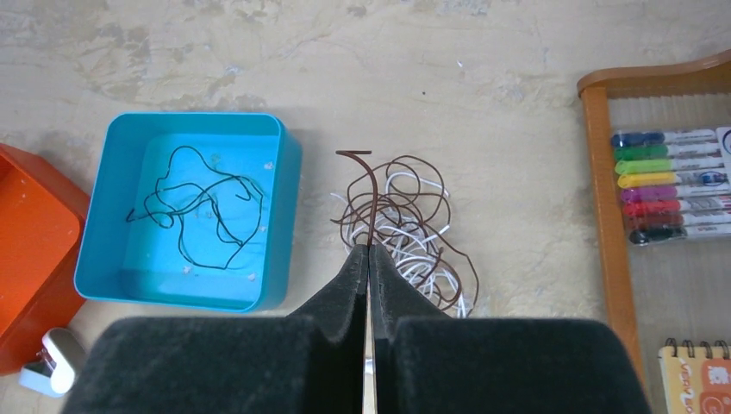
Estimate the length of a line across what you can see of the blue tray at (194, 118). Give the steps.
Actual size ≈ 19.4 cm
Opposite edges: (90, 198), (294, 217)
Apparent size = √((294 - 90)² + (217 - 198)²) = 205 px
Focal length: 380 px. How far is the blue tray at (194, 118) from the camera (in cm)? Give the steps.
Depth = focal length · actual size / apparent size = 380 · 19.4 / 205 = 36.0 cm
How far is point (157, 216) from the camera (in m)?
0.404
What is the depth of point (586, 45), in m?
0.392
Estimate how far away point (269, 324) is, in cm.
3.4
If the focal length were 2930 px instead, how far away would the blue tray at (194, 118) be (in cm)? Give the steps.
Depth = focal length · actual size / apparent size = 2930 · 19.4 / 205 = 277.3 cm
